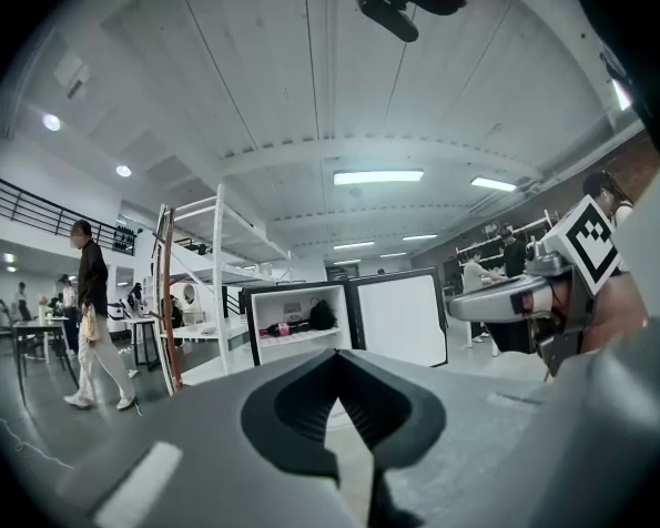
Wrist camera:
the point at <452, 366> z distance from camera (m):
1.67
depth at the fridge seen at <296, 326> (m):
0.74
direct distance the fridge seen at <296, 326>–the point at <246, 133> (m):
1.95
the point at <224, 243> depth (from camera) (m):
1.68
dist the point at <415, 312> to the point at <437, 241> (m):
4.96
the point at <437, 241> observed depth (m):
4.56
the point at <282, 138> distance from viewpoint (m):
1.57
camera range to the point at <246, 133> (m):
1.41
